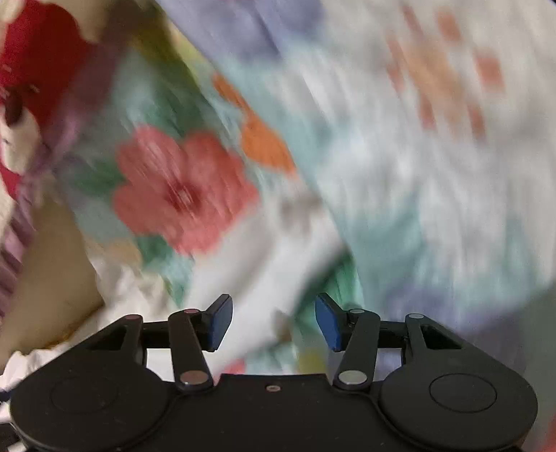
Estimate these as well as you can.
Going by depth from the camera, is the point at (152,156) the nearer one relative to the point at (297,309)?
no
i need the depth for the point at (271,232)
Use a full sentence.
The distance between the lens and the point at (271,232) is 0.260 meters.
Could you estimate how far the point at (245,193) is from the camera? Use a full sentence.
The estimated depth of the point at (245,193) from the camera is 0.295 meters.
Tell me the distance from the viewpoint to the point at (242,287). Use a full sentence.
Looking through the camera, the point at (242,287) is about 0.239 meters away.
distance camera the point at (124,117)
Use a full sentence.
The camera depth at the point at (124,117) is 0.233 meters.
